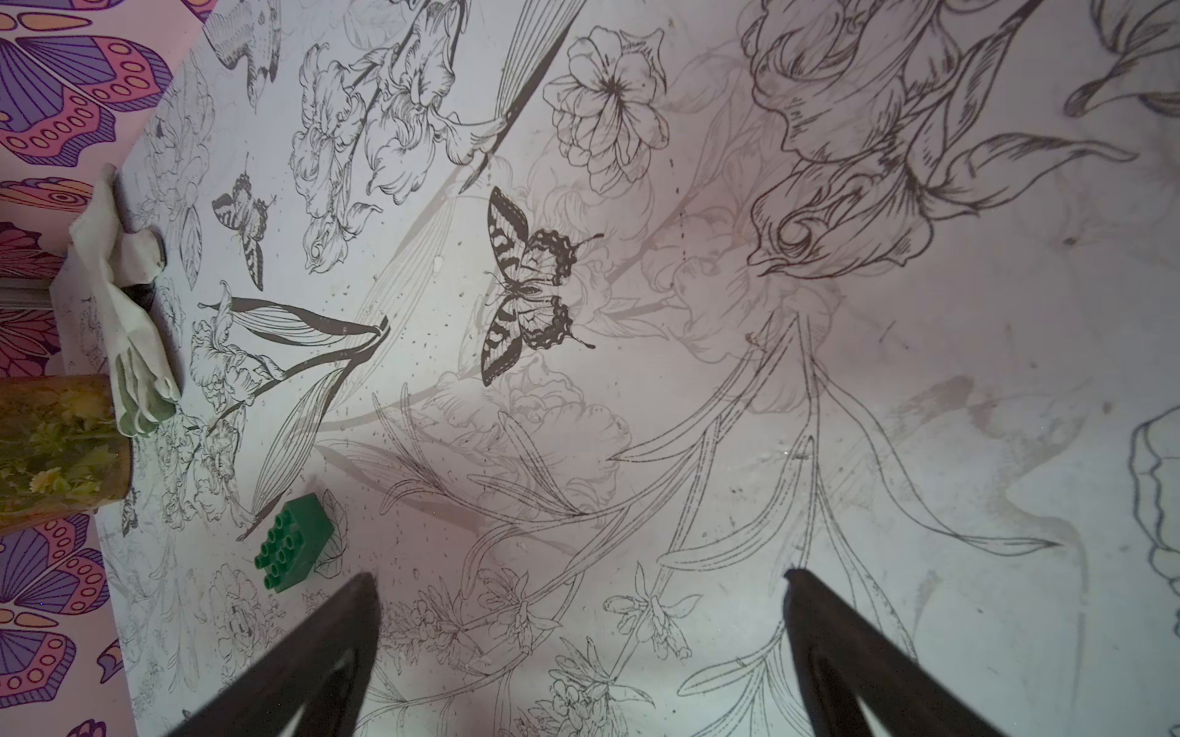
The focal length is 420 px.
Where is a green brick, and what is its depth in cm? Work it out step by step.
Location: (300, 530)
Edge pixels: (268, 588), (317, 500)
Apparent span = √((317 − 268)² + (588 − 500)²) = 101 px
Physical span ≈ 6.9 cm
Depth = focal length × physical span ÷ apparent span = 420 × 6.9 ÷ 101 = 28.7 cm
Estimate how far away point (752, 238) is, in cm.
15.2
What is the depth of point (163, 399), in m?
0.400
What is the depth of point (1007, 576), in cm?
12.5
